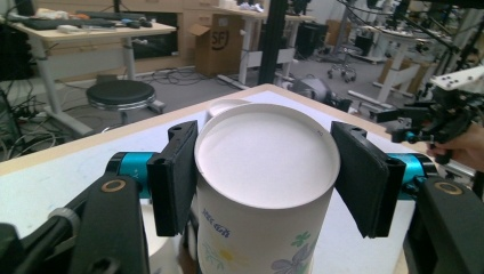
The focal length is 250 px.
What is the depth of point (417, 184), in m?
0.07
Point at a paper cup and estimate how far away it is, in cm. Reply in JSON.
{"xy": [267, 155], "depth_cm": 8.7}
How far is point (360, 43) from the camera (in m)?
4.05
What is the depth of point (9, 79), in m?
2.02
